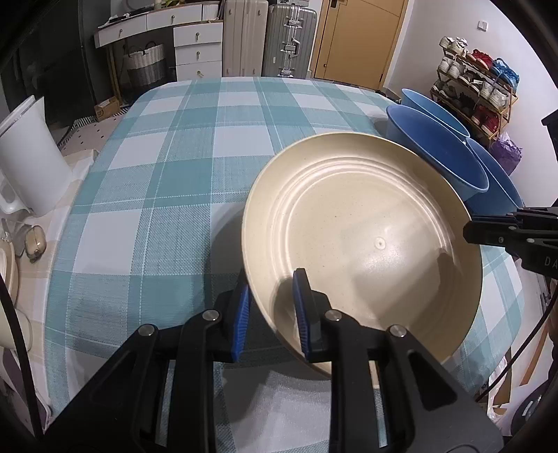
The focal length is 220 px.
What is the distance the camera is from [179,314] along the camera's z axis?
0.532ft

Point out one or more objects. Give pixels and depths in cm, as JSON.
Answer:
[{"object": "teal-and-white checked tablecloth", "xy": [167, 181], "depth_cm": 25.4}]

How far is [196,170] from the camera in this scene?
0.27 meters

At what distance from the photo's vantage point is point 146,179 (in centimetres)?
25.1

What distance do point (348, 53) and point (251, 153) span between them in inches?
108.46

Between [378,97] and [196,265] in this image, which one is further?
[378,97]

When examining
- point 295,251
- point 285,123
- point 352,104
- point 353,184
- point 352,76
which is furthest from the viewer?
point 352,76

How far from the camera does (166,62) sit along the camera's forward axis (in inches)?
56.16

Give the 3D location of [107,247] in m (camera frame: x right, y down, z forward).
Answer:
(-0.189, 0.034, 0.186)

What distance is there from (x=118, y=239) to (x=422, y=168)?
1.167 ft

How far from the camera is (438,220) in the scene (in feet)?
0.63

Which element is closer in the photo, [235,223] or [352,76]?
[235,223]

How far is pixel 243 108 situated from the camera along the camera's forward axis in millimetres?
391

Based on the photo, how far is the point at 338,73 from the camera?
2211 mm

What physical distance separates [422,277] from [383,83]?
10.347 ft

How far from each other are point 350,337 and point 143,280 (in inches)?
7.53

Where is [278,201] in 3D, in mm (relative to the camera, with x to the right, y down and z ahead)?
(4, -13, 173)

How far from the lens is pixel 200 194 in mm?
247
